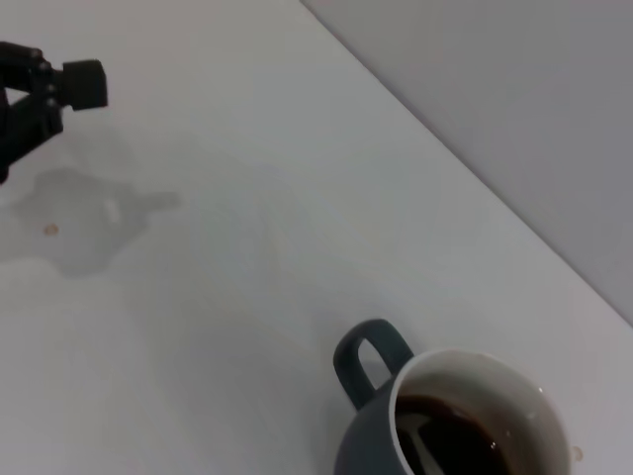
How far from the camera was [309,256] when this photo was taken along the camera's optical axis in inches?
15.30

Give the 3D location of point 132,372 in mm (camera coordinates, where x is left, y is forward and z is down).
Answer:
(99, 312, 69)

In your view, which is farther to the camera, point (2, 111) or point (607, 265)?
point (607, 265)

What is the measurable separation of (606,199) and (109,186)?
31.8 centimetres

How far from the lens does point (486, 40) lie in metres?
0.418

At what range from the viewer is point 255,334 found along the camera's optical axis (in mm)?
342

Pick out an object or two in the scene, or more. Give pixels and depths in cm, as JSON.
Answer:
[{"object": "liquid", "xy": [418, 437], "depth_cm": 29.6}]

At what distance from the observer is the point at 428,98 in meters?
0.488

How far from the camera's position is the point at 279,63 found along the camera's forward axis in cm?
51.8

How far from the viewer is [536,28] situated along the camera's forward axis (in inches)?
15.00

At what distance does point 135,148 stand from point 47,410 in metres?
0.190

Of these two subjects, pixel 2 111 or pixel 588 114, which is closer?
pixel 2 111

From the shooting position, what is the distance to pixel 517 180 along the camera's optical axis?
1.452ft

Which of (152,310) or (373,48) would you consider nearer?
(152,310)

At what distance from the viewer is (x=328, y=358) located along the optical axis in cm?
34.4

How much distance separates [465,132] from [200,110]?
205mm

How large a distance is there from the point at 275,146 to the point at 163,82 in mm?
103

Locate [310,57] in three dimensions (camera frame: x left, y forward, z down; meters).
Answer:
(0.012, 0.536, -0.161)
